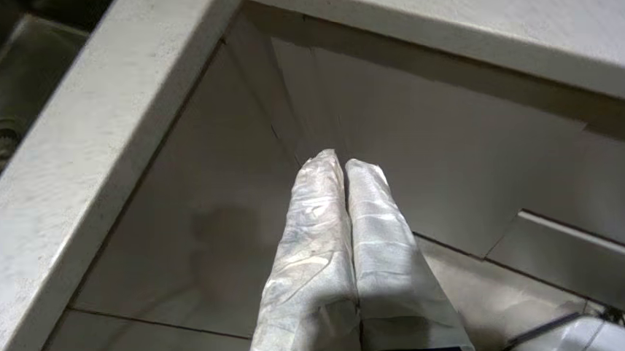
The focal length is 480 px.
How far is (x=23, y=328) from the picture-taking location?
1.194 feet

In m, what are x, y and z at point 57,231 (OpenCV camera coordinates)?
(-0.210, 0.046, 0.381)

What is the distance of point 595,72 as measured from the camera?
0.370 meters

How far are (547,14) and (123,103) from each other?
0.360 m

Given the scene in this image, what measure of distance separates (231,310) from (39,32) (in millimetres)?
576

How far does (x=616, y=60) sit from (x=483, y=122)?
0.162 meters

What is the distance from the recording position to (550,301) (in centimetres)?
106.2

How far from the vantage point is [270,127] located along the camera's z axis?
711 millimetres

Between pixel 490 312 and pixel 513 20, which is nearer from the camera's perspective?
pixel 513 20

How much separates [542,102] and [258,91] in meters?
0.345

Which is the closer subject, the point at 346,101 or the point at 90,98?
the point at 90,98

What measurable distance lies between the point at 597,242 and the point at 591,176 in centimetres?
19.4

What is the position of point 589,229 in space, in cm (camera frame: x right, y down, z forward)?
(36.1, 7.0, 62.7)

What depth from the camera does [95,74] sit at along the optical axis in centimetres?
43.9

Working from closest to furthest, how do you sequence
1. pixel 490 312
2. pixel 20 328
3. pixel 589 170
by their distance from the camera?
pixel 20 328 < pixel 589 170 < pixel 490 312

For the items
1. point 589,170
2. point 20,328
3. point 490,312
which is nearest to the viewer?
point 20,328

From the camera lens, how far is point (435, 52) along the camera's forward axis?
446 millimetres

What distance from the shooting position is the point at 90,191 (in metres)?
0.390

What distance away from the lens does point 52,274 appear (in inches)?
14.67

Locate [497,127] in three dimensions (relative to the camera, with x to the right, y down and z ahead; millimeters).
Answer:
(196, -51, 514)

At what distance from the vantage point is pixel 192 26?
45.1 cm

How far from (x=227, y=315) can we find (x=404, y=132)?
16.80 inches

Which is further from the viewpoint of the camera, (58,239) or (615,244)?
(615,244)
